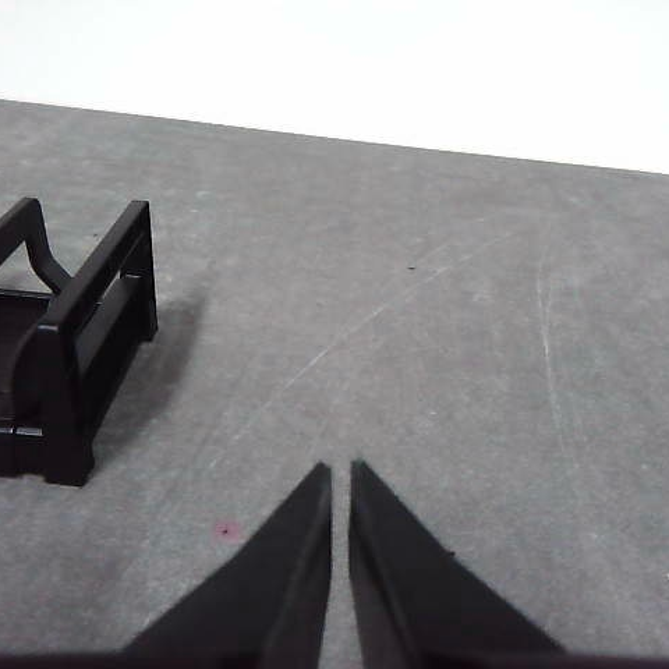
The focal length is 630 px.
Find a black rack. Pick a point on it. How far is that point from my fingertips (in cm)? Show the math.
Where the fingertips would meet: at (343, 483), depth ≈ 12.3 cm
Black rack: at (0, 396), depth ≈ 25.9 cm
Forward = object depth - fingertip depth = 25.9 - 12.3 = 13.6 cm
Right of the fingertips ≈ -14.0 cm
Down from the fingertips ≈ -0.3 cm
Total distance = √(forward² + right² + down²) = √(13.6² + (-14.0)² + (-0.3)²) = 19.5 cm
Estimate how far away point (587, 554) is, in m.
0.260
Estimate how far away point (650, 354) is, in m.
0.394
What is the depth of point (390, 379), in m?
0.343
